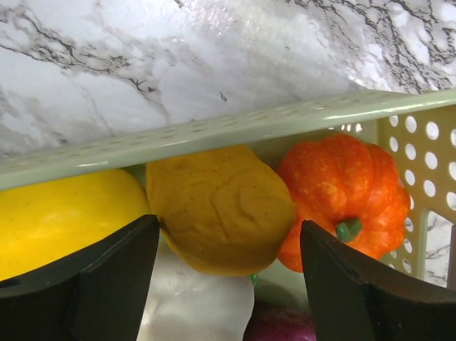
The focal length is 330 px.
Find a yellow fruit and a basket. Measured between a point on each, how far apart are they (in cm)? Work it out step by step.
Yellow fruit: pixel (223, 206), depth ≈ 13.2 cm
Basket: pixel (442, 135), depth ≈ 14.2 cm
Offset across the image ≈ 10.1 cm
Depth offset = 14.2 − 13.2 = 1.0 cm
Straight-line distance = √(offset across the image² + depth offset²) = √(10.1² + 1.0²) = 10.1 cm
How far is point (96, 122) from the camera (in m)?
0.19
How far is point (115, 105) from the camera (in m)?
0.18
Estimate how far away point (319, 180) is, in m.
0.15
